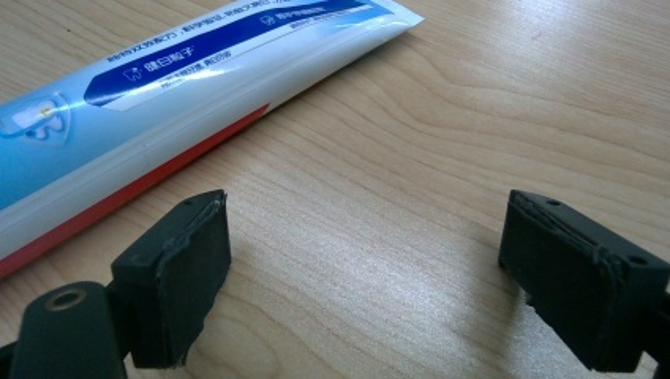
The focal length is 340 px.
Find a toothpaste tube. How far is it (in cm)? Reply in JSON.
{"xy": [103, 131], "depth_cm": 9.2}
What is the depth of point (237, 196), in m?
0.12
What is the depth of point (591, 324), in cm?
6.0
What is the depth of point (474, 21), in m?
0.15
